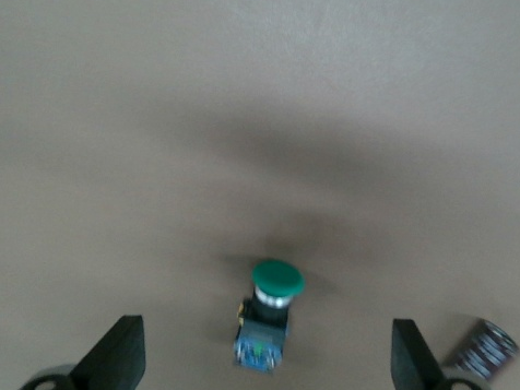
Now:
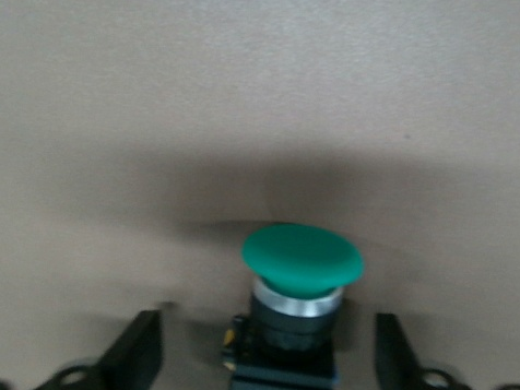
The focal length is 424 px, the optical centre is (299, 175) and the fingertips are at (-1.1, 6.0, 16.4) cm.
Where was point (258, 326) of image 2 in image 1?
[254, 306]
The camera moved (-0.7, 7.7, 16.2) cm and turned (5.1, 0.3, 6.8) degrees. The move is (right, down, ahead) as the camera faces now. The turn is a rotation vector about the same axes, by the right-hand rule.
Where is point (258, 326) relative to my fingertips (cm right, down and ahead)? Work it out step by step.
In image 1: (254, 306)
Lens distortion: small
Without the rotation = (254, 306) rotated by (-5.1, -0.3, -6.8) degrees = (269, 353)
Disparity in y = 353 - 326 = 27 px
Pixels from centre = 353 - 175 = 178 px
Depth = (focal length * move down - pixels from centre * move ahead) / disparity = (424 * 7.7 - 178 * 16.2) / 27 = (3264.8 - 2883.6) / 27 = 381.2 / 27 = 14.1 cm
Right of the camera = (x - centre x) * depth / focal length = (258 - 299) * 14.1 / 424 = -1.4 cm
Down from the camera = (y - centre y) * depth / focal length = (326 - 175) * 14.1 / 424 = 5.0 cm
Offset = (right, down, depth) - fingertips = (-1.4, 5.0, 14.1) - (-1.1, 6.0, 16.4) = (-0.3, -1.0, -2.3) cm
Between the fingers? maybe
